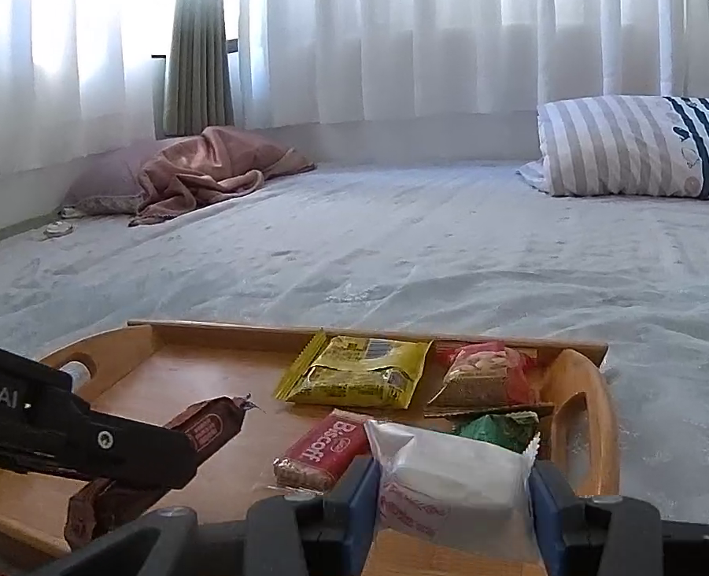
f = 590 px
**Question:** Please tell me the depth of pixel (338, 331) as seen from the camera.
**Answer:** approx. 0.410 m

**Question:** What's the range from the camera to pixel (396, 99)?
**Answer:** approx. 1.671 m

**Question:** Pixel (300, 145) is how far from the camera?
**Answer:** approx. 1.832 m

